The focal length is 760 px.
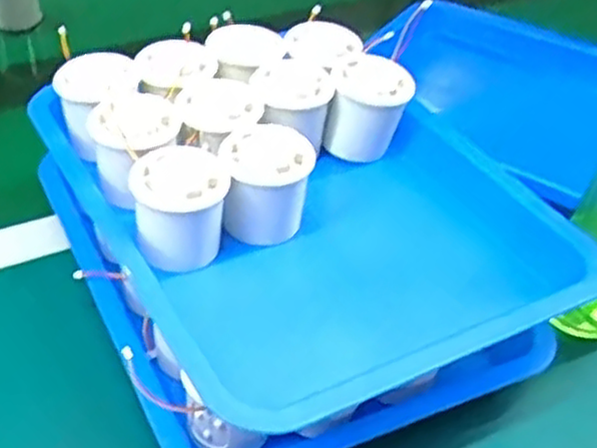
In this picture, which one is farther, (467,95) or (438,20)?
(467,95)

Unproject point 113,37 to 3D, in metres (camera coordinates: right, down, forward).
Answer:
(-0.299, -0.301, 1.232)

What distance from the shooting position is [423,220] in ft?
1.754

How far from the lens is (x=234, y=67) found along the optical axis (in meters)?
0.536

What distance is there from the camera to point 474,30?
845mm

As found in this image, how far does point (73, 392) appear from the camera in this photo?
48.5cm

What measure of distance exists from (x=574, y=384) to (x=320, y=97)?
25.2 cm

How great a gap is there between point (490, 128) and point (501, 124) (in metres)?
0.020

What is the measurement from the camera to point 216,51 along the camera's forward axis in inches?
21.56

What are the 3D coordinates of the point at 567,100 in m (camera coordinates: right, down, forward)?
(0.288, -0.132, 0.866)

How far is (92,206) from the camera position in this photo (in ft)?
1.504

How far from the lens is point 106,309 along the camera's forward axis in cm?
47.5

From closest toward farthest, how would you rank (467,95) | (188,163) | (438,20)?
(188,163)
(438,20)
(467,95)

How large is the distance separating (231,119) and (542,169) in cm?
59.7

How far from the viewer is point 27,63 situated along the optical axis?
832 mm

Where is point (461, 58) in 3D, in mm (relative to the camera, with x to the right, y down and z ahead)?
(180, -184, 889)

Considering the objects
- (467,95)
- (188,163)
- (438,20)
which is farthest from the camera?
(467,95)

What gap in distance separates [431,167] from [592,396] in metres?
0.183

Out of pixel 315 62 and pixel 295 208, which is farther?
pixel 315 62

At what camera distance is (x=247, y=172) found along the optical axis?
0.455 m

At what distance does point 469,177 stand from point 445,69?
0.413 metres

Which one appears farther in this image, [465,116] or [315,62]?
[465,116]

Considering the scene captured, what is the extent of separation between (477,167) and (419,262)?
73 millimetres
